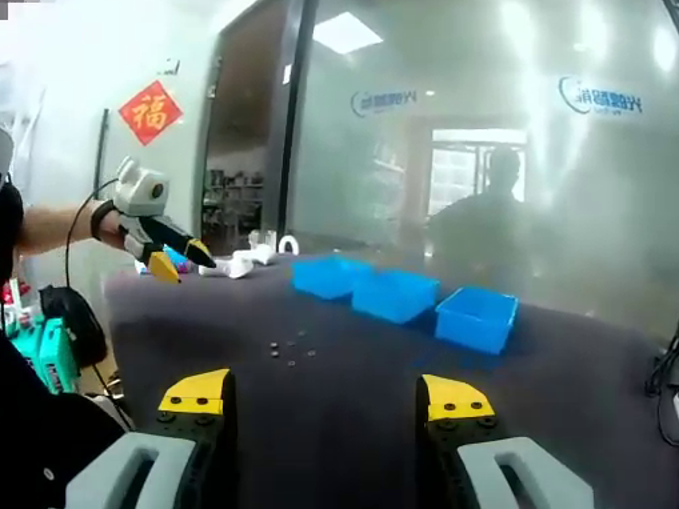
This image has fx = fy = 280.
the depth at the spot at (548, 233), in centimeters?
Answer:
Depth: 52.4 centimeters.
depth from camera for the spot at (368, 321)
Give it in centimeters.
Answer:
Close to 46.7 centimeters.
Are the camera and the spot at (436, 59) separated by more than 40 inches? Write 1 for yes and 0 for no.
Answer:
0
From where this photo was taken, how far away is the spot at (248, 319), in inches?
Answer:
Its depth is about 16.8 inches.
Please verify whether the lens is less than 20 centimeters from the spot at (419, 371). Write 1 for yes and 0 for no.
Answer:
0
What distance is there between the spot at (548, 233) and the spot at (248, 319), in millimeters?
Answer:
They're about 653 millimeters apart.
